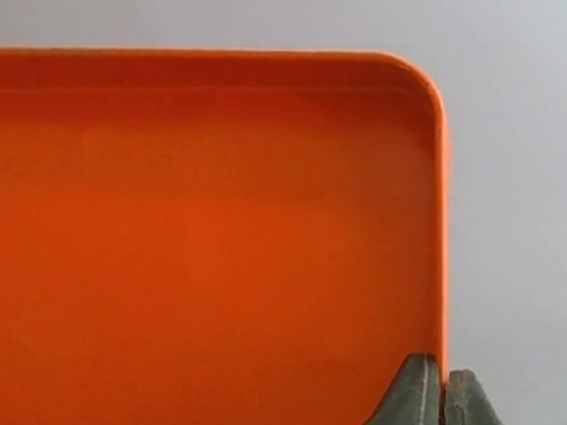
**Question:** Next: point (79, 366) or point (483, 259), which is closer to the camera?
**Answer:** point (79, 366)

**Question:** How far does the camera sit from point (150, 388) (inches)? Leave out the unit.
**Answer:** 6.6

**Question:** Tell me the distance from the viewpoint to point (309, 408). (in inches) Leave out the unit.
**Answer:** 6.2

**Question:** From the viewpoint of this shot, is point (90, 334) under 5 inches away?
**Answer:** no

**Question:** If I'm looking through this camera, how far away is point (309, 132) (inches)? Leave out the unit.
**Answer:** 6.8

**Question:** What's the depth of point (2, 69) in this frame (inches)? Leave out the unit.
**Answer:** 7.4

